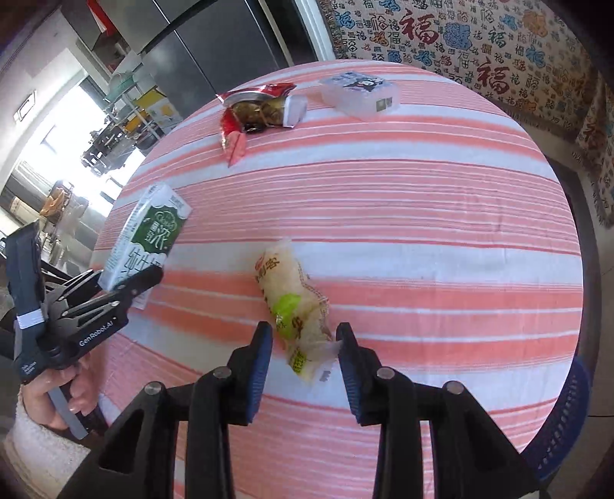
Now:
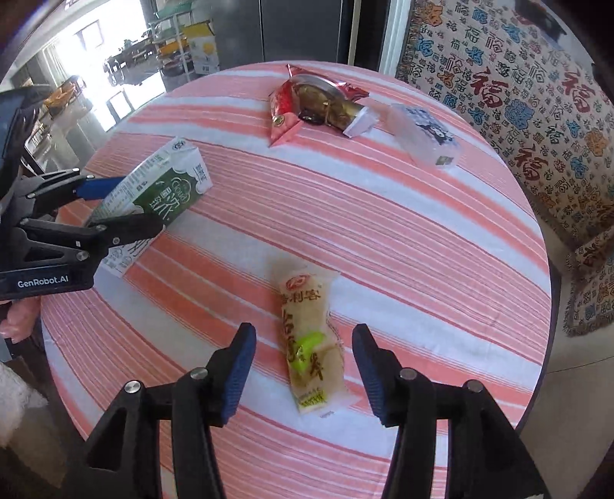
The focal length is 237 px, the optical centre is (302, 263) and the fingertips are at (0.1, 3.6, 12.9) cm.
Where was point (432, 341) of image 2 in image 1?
[430, 270]
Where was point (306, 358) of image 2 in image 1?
[287, 324]
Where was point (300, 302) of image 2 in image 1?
[265, 275]
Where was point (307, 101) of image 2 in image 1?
[244, 116]
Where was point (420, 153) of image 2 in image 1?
[357, 109]
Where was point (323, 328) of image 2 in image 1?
[296, 290]
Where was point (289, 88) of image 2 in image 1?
[230, 112]
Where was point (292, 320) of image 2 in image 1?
[265, 293]
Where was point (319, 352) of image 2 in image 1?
[301, 315]
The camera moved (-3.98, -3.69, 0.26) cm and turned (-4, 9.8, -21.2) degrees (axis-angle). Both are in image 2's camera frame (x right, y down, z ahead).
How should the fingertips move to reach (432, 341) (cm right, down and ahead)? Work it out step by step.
Match in image 1: (430, 270)
Lens distortion: too large to triangulate
Depth by eye ~ 14.7 cm
Right of the camera ~ 9.5 cm
Down from the camera ~ 5.7 cm
Offset = (right, down, depth) - fingertips = (9.5, 5.7, 14.7) - (0.1, 3.6, 12.9) = (9.4, 2.1, 1.8) cm
Between the fingers? no
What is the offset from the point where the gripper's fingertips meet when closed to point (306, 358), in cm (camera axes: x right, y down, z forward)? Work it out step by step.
Match in image 1: (287, 324)
Lens distortion: small
Corrected for the turn = (287, 324) rotated by (4, -9.8, 21.2) degrees = (228, 291)
Disparity in x = 228 - 306 = -78 px
Pixels from centre = 228 - 302 = -74 px
Depth = (focal length * move right - pixels from centre * move ahead) / disparity = (237 * (-3.98) - (-74) * 0.26) / (-78) = (-943.26 - (-19.24)) / (-78) = -924.02 / (-78) = 11.8 cm
Right of the camera ~ 0.2 cm
Down from the camera ~ 5.0 cm
Offset = (right, down, depth) - fingertips = (0.2, 5.0, 11.8) - (0.1, 3.6, 12.9) = (0.1, 1.4, -1.1) cm
Between the fingers? maybe
